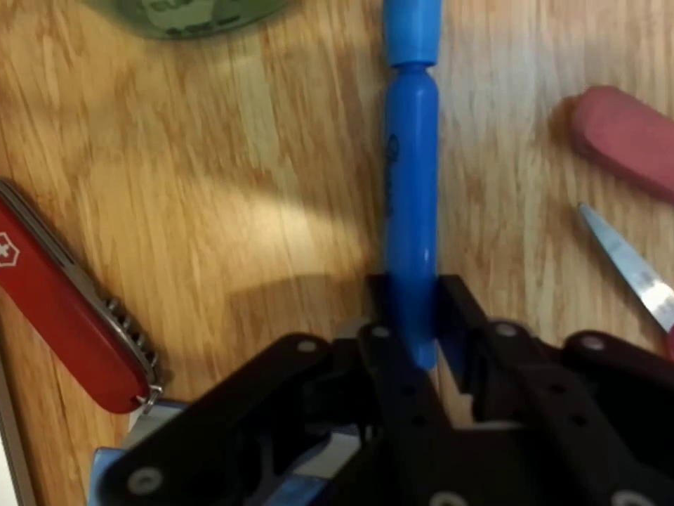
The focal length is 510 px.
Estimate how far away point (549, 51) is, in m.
0.173
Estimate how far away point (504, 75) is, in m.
0.174
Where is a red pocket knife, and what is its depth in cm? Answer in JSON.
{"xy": [49, 296], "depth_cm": 16.4}
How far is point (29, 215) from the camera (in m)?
0.169
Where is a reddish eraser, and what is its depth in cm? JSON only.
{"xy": [646, 144], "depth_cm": 16.6}
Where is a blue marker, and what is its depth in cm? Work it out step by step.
Location: (411, 169)
Opposite edges: (386, 185), (438, 185)
Size in the image = 438 - 386 = 52 px
True size ≈ 1.6 cm
Distance = focal length × true size / size in the image = 510 × 1.6 / 52 = 15.7 cm
